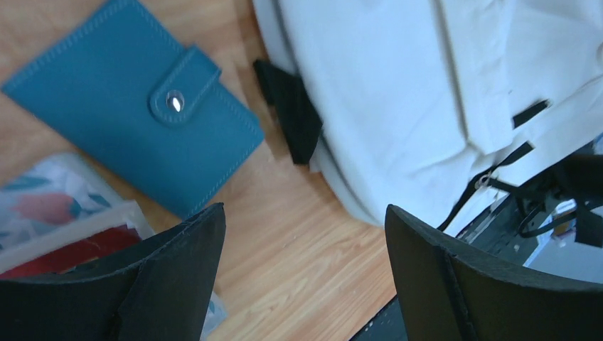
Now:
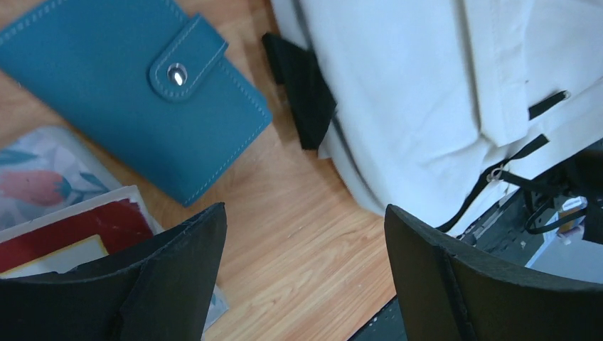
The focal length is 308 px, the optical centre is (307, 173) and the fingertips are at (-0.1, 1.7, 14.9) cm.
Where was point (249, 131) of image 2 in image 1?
[243, 149]
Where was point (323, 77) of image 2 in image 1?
[309, 99]
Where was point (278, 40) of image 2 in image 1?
[267, 67]
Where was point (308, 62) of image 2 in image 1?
[295, 86]
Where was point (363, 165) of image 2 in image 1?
[349, 177]
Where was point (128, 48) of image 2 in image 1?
[130, 80]
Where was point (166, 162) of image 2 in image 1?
[167, 181]
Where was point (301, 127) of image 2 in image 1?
[291, 144]
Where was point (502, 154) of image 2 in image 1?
[489, 161]
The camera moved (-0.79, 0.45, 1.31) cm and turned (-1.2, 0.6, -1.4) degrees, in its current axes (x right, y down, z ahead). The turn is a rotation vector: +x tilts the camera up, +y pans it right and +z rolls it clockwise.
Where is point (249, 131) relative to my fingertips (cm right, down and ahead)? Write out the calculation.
Match in image 1: (243, 149)
Lens distortion: small
With the camera's turn undone = (243, 149) rotated by (1.2, -0.6, 1.4) degrees = (240, 141)
Shift in y = 141 - 131 = 10 px
Pixels from centre = 141 - 173 = -32 px
Depth = (focal length × move down - pixels from centre × move ahead) / shift = (308 × 0.45 - (-32) × 1.31) / 10 = (138.6 - (-41.92)) / 10 = 180.52 / 10 = 18.1 cm
Right of the camera = (x - centre x) × depth / focal length = (249 - 307) × 18.1 / 308 = -3.4 cm
Down from the camera = (y - centre y) × depth / focal length = (131 - 173) × 18.1 / 308 = -2.5 cm
From the fingertips = (right, down, depth) - fingertips = (-3.4, -2.5, 18.1) - (-0.1, 1.7, 14.9) = (-3.3, -4.2, 3.2) cm
Between the fingers? no
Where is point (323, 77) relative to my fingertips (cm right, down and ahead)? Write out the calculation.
Match in image 1: (309, 99)
Lens distortion: small
With the camera's turn undone = (309, 99) rotated by (1.2, -0.6, 1.4) degrees = (308, 92)
Shift in x = 308 - 323 = -15 px
Pixels from centre = 308 - 307 = 1 px
Depth = (focal length × move right - pixels from centre × move ahead) / shift = (308 × (-0.79) - 1 × 1.31) / (-15) = (-243.32 - 1.31) / (-15) = -244.63 / (-15) = 16.3 cm
Right of the camera = (x - centre x) × depth / focal length = (323 - 307) × 16.3 / 308 = 0.8 cm
Down from the camera = (y - centre y) × depth / focal length = (77 - 173) × 16.3 / 308 = -5.1 cm
From the fingertips = (right, down, depth) - fingertips = (0.8, -5.1, 16.3) - (-0.1, 1.7, 14.9) = (0.9, -6.8, 1.4) cm
Between the fingers? no
